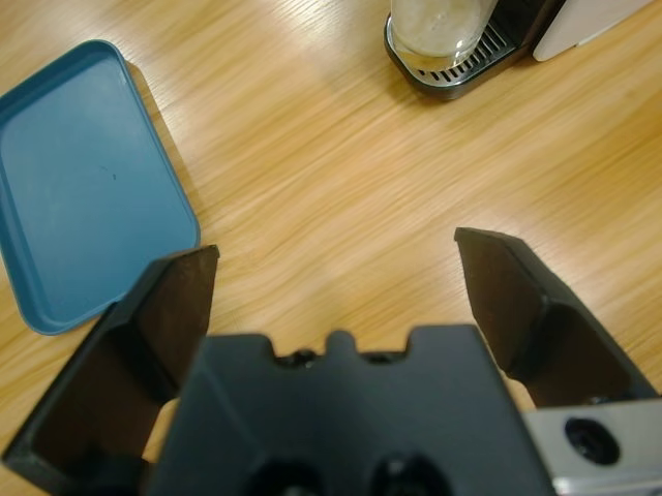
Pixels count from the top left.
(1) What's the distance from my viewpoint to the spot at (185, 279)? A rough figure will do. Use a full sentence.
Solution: As far as I can tell, the spot at (185, 279) is 10 centimeters from the camera.
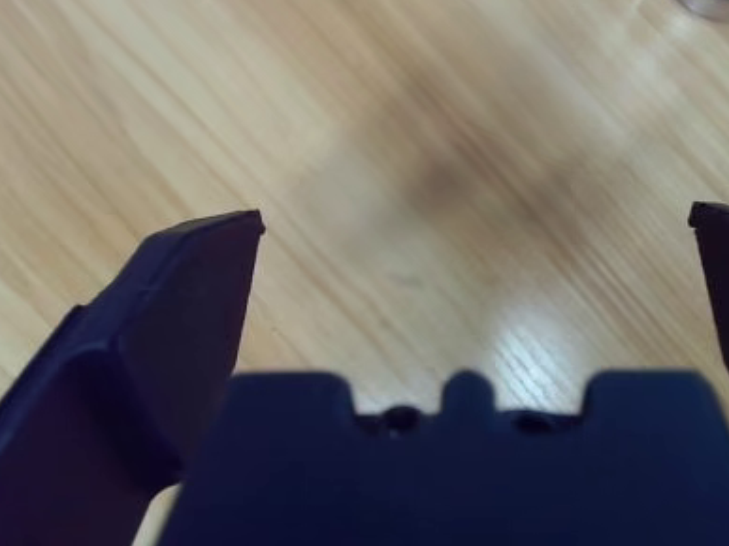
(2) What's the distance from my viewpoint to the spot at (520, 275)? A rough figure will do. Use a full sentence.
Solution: As far as I can tell, the spot at (520, 275) is 22 centimeters from the camera.
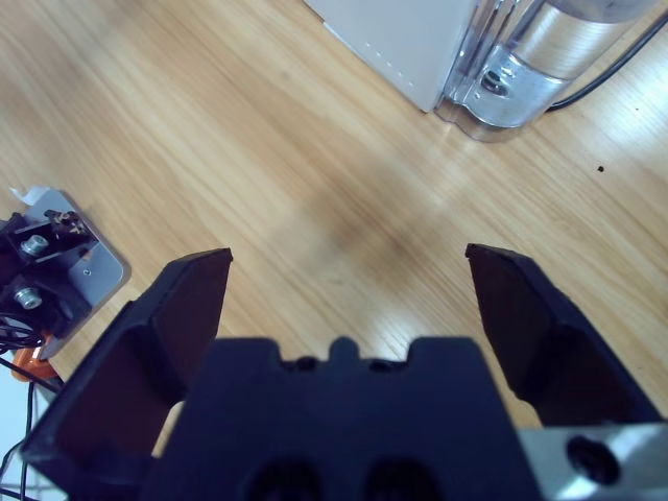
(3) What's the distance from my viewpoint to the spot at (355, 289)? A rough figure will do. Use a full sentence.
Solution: As far as I can tell, the spot at (355, 289) is 25 centimeters from the camera.
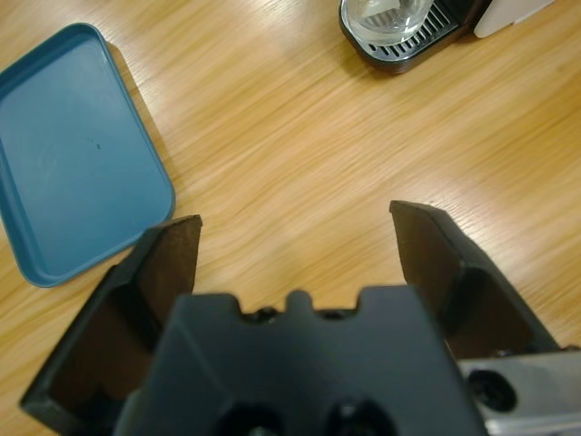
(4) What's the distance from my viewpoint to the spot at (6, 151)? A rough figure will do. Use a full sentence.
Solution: As far as I can tell, the spot at (6, 151) is 27 centimeters from the camera.
